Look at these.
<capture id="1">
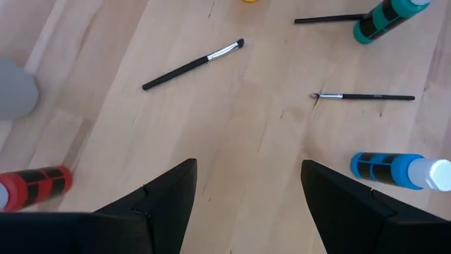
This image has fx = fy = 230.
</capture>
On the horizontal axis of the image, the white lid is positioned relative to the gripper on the right.
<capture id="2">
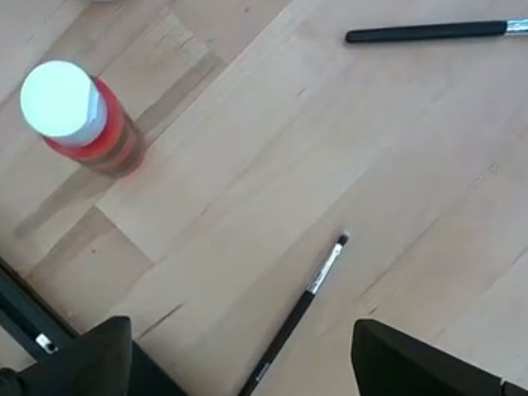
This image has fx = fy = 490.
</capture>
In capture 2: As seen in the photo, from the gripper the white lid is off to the left.
